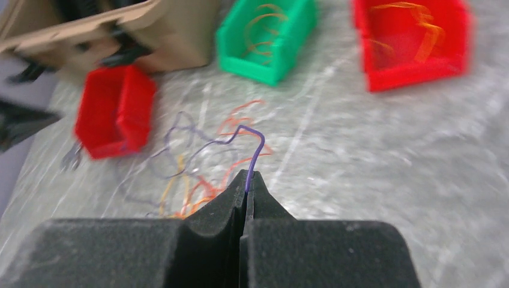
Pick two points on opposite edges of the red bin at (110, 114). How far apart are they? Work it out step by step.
Actual size ≈ 13.6 cm
Edges: (79, 107), (150, 117)
Size in the image = √((150 - 79)² + (117 - 107)²) = 72 px
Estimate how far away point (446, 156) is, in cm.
33.1
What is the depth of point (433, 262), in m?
0.300
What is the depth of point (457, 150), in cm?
32.9
